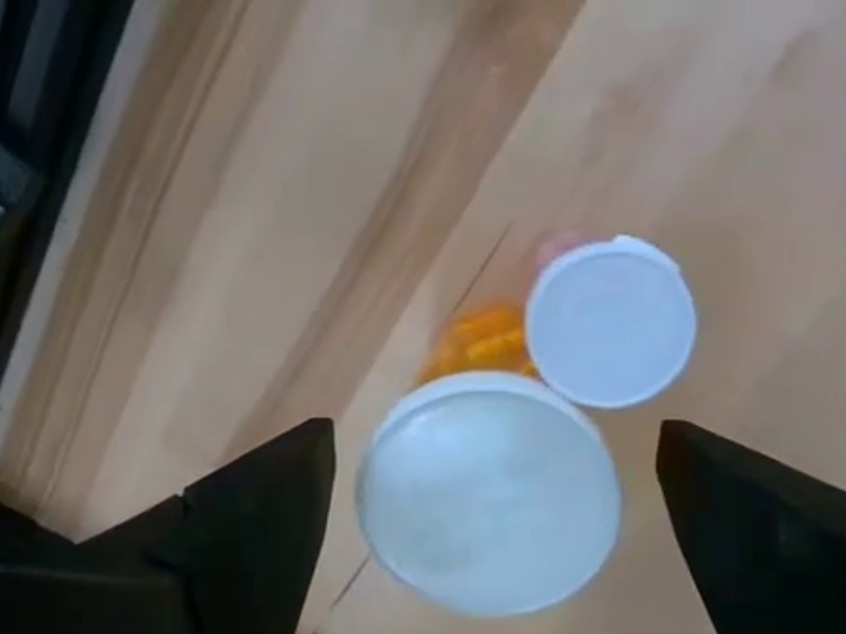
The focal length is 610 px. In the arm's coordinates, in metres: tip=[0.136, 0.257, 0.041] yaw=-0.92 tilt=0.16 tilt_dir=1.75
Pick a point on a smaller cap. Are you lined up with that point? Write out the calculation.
Smaller cap: at (610, 320)
Spot straight below the gripper: (522, 359)
Gap right in the image ≈ 0.017 m
Gap up in the image ≈ 0.021 m
Image right, in the arm's axes = (cos(yaw), sin(yaw)) = (cos(-0.92), sin(-0.92)) = (0.606, -0.796)
Image up, in the arm's axes = (-sin(yaw), cos(yaw)) = (0.796, 0.606)
Move = gap right * image right + gap up * image up = 0.017 * (0.606, -0.796) + 0.021 * (0.796, 0.606) = (0.027, -0.001) m
Goal = tip + move = (0.136, 0.257) + (0.027, -0.001) = (0.163, 0.256) m
Length of the move = sqrt(0.027^2 + (-0.001)^2) = 0.027 m
Lined up (within 0.02 m)? 0.027 >= 0.02, so no
